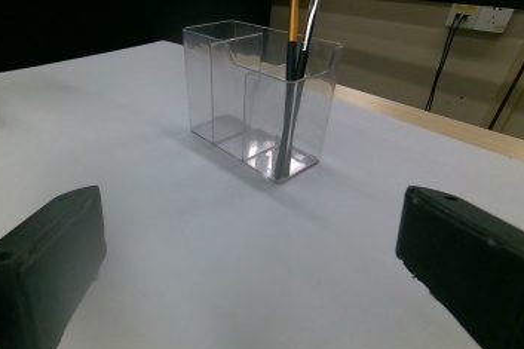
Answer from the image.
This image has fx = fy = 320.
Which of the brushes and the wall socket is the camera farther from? The wall socket is more distant.
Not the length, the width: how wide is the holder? Around 0.129 m, I'd say.
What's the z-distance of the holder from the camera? Maybe 0.233 m.
